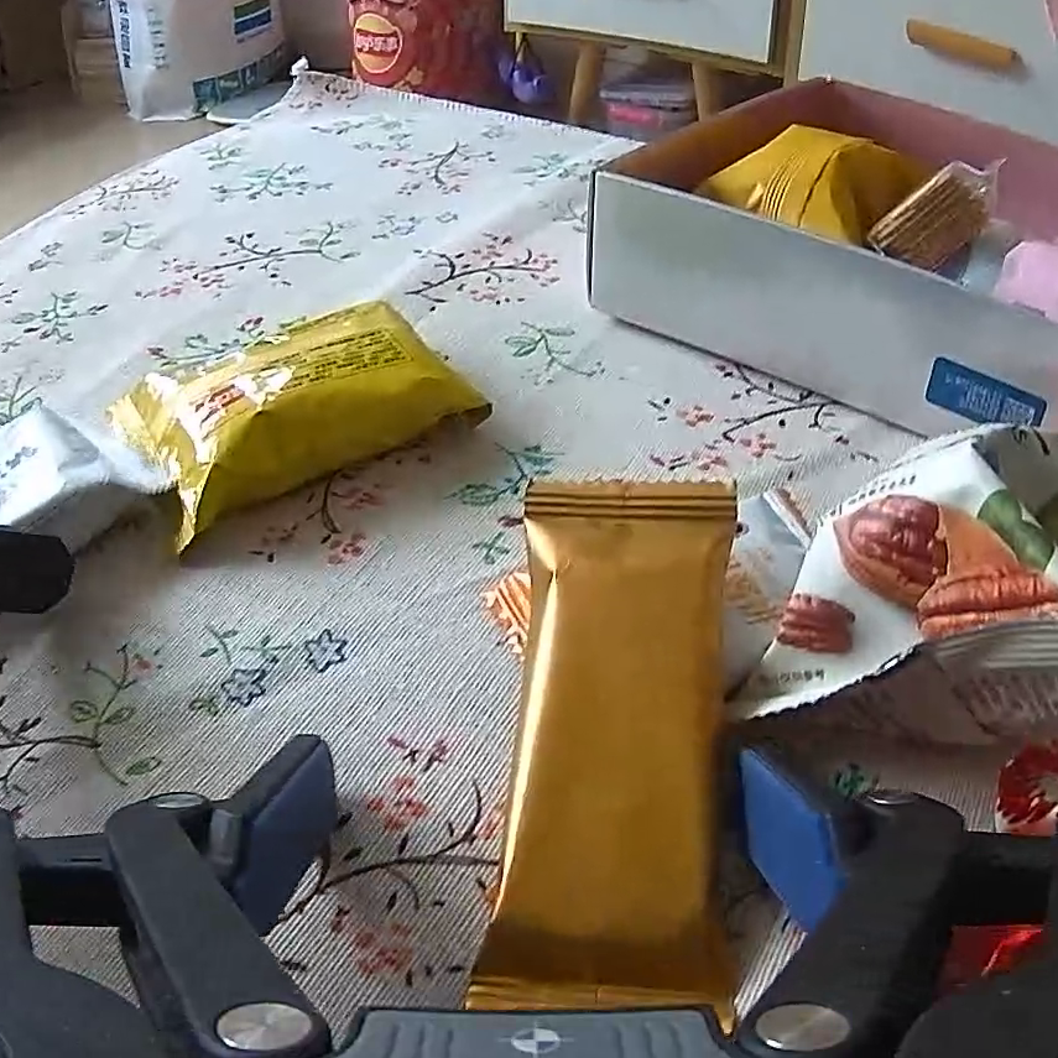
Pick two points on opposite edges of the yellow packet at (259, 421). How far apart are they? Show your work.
True size ≈ 7.4 cm
Edge pixels: (160, 465), (427, 349)
Size in the image = √((427 − 160)² + (465 − 349)²) = 291 px
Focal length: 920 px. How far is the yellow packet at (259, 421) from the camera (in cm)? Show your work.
Depth = focal length × true size / size in the image = 920 × 7.4 / 291 = 23.4 cm
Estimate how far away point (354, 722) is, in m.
0.17
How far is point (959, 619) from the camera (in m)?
0.14
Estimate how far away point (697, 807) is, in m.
0.14
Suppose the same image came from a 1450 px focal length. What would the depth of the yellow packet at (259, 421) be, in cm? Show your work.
Depth = focal length × true size / size in the image = 1450 × 7.4 / 291 = 36.9 cm
